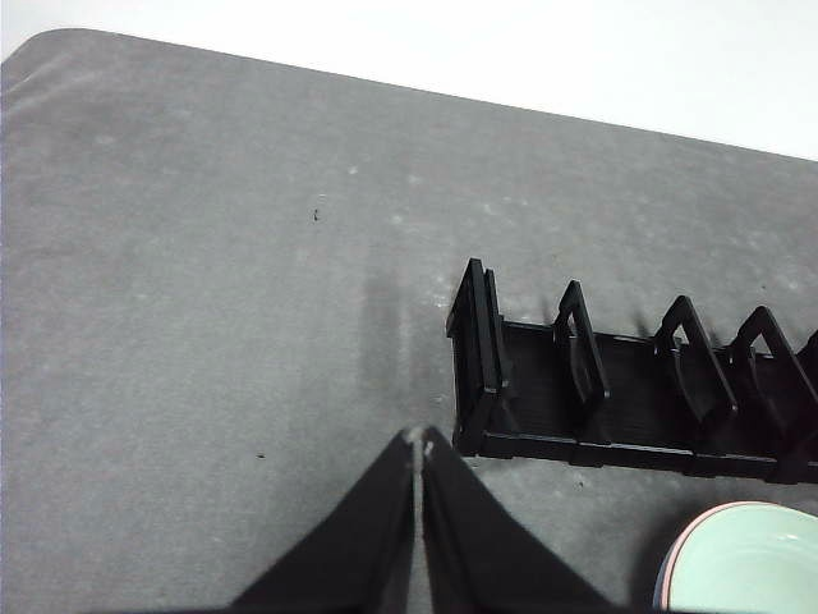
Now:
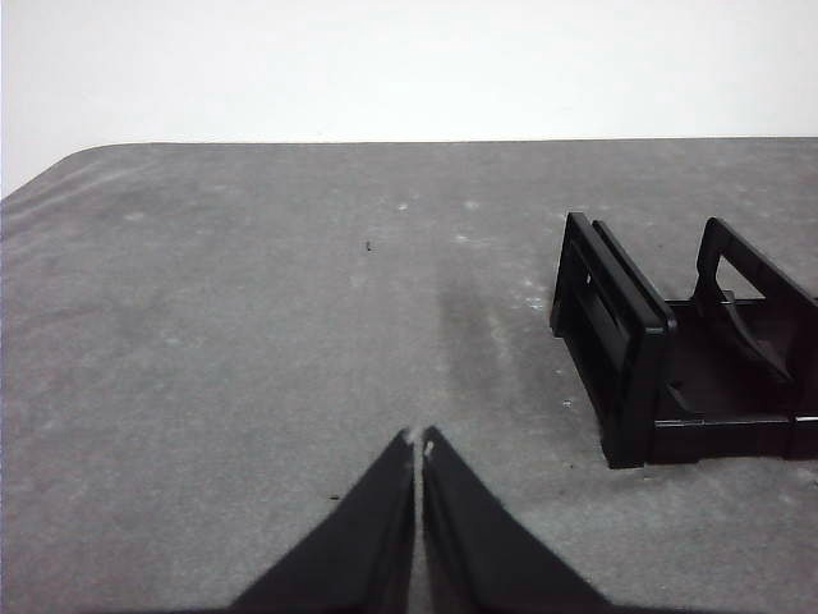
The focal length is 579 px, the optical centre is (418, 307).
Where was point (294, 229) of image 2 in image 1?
[252, 182]
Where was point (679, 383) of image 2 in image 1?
[519, 397]
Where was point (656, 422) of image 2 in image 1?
[487, 433]
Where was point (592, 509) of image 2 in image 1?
hidden
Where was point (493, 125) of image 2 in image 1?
[454, 82]
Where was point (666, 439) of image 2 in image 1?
[492, 444]
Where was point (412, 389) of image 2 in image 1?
[329, 371]
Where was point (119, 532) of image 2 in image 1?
[107, 465]
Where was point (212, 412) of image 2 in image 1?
[175, 372]
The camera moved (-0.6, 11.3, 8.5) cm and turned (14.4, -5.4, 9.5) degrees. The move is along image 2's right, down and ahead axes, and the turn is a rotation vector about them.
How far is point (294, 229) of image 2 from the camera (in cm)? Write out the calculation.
In image 1: (252, 182)
Lens distortion: small
Corrected for the turn = (252, 182) rotated by (-14.4, 5.4, -9.5) degrees = (306, 353)
Disparity in y = 353 - 229 = 124 px
Pixels from centre = 353 - 307 = 46 px
Depth = (focal length * move down - pixels from centre * move ahead) / disparity = (579 * 11.3 - 46 * 8.5) / 124 = (6542.7 - 391) / 124 = 6151.7 / 124 = 49.6 cm
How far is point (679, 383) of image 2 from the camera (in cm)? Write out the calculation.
In image 1: (519, 397)
Lens distortion: small
Corrected for the turn = (519, 397) rotated by (-14.4, 5.4, -9.5) degrees = (614, 534)
Disparity in y = 534 - 383 = 151 px
Pixels from centre = 534 - 307 = 227 px
Depth = (focal length * move down - pixels from centre * move ahead) / disparity = (579 * 11.3 - 227 * 8.5) / 151 = (6542.7 - 1929.5) / 151 = 4613.2 / 151 = 30.6 cm
